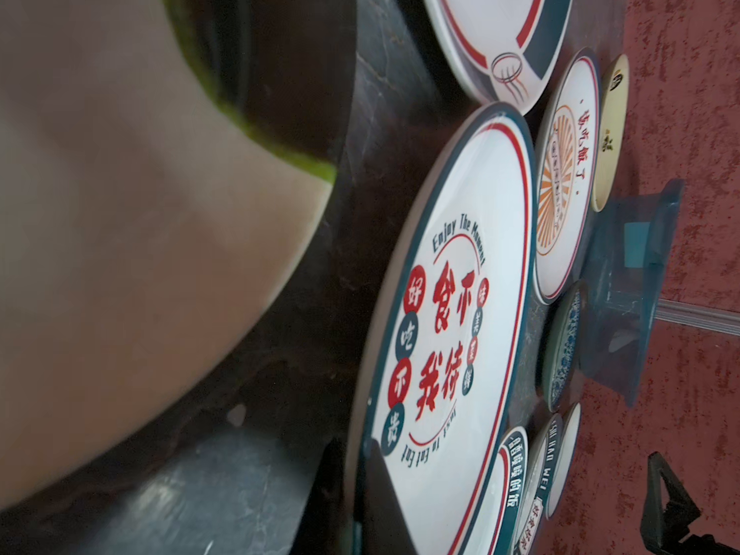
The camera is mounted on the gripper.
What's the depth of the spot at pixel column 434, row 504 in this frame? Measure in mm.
176
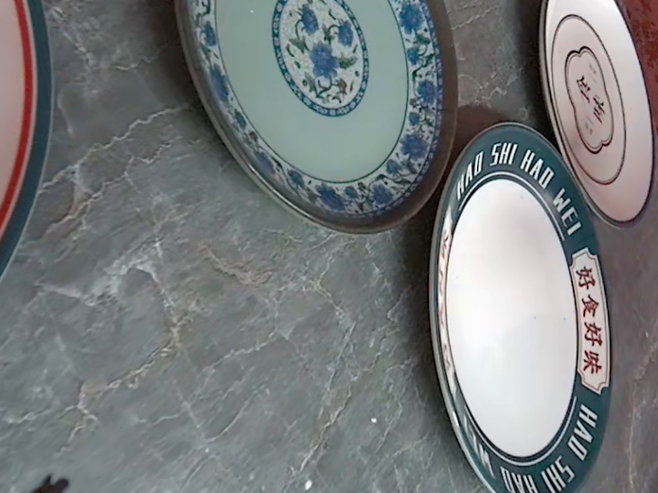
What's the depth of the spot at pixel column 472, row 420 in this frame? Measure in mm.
299
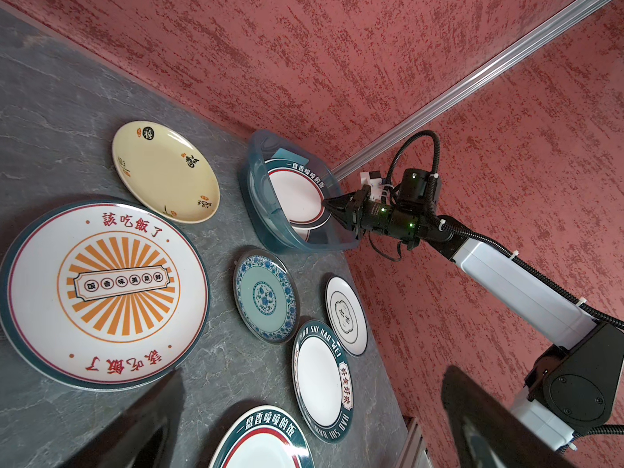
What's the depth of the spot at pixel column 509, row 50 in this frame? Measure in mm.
675
